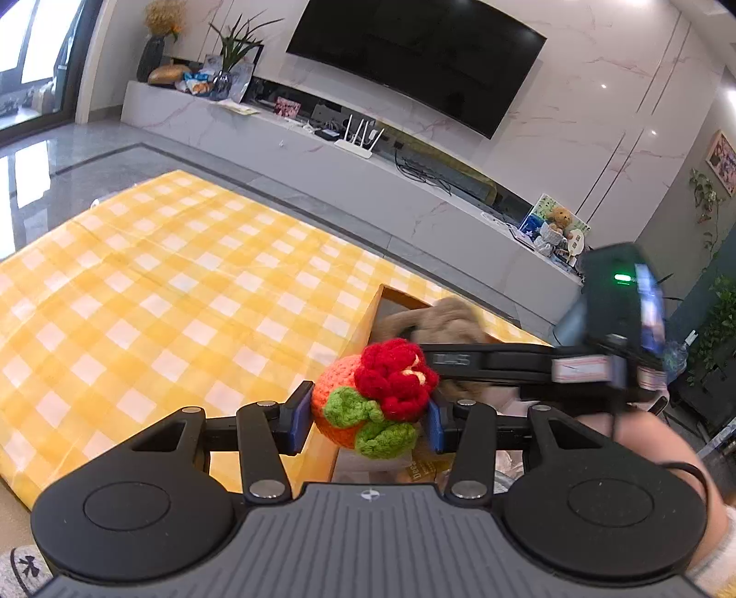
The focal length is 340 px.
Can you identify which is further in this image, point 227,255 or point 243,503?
point 227,255

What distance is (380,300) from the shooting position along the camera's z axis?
32.5cm

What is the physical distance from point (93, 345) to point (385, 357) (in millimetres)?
299

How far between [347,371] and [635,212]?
2.20m

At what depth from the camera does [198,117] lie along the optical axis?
1.50 meters

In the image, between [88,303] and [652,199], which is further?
[652,199]

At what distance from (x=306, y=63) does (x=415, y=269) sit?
1264 millimetres

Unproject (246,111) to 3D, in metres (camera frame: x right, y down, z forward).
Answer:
(-0.635, -1.007, 1.484)

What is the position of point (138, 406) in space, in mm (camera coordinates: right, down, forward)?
(-196, 85, 234)

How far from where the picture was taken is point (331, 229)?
1492 millimetres

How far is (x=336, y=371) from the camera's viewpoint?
0.13 meters

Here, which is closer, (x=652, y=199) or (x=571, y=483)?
(x=571, y=483)

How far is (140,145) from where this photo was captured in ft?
4.63

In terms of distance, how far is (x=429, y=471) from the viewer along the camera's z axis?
251 mm

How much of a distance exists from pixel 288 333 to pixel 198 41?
2.17m

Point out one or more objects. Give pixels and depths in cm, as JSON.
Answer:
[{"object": "blurred brown knotted plush toy", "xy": [449, 318], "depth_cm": 25.3}, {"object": "open wooden-edged box", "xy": [368, 318], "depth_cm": 27.9}, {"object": "yellow-and-white checked cloth", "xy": [161, 295], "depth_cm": 33.2}]

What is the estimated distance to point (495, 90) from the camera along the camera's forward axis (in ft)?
4.37

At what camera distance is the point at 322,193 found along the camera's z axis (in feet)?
5.39
